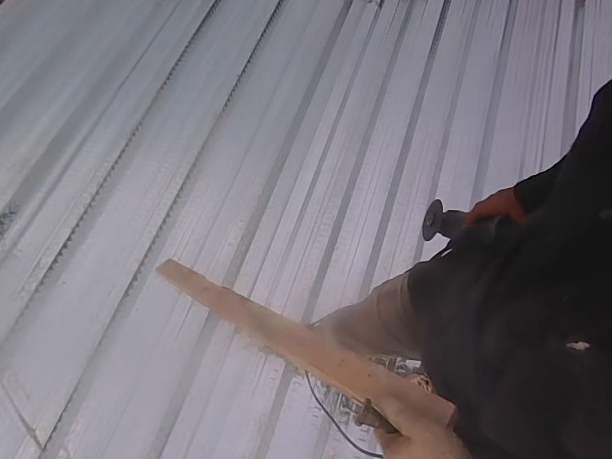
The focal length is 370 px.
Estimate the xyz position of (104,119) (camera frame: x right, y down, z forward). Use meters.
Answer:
(-1.024, -0.558, 1.903)

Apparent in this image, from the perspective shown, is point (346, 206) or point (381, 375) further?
point (346, 206)

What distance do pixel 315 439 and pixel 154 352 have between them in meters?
0.681

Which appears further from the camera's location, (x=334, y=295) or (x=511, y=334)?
(x=334, y=295)

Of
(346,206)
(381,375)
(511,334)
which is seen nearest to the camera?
(511,334)

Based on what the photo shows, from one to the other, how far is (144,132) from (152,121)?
0.084m

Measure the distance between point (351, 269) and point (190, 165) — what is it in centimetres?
88.8

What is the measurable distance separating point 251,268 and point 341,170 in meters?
0.610

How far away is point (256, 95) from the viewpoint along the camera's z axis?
6.469 ft

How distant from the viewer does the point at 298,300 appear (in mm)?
1448

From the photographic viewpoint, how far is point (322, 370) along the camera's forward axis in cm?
59.8

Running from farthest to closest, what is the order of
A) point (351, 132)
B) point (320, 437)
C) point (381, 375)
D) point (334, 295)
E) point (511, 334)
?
point (351, 132) > point (334, 295) > point (320, 437) > point (381, 375) > point (511, 334)

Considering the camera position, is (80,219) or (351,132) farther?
(351,132)

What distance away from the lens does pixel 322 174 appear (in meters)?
1.710

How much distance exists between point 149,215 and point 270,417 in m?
0.953

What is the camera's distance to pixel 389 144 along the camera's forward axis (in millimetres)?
1799

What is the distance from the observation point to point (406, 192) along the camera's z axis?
1587 millimetres

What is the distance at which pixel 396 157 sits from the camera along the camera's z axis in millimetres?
1762

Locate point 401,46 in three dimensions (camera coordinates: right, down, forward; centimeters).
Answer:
(53.2, -102.1, 208.5)

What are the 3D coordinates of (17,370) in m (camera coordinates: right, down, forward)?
(-1.085, 0.530, 1.410)

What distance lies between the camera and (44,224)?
1660 millimetres

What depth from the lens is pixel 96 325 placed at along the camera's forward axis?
1465 mm

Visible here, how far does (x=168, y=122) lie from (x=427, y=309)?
1760 millimetres
